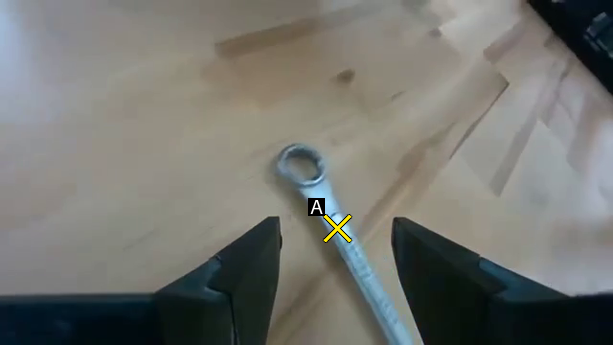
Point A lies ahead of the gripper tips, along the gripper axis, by 2.7 centimetres.
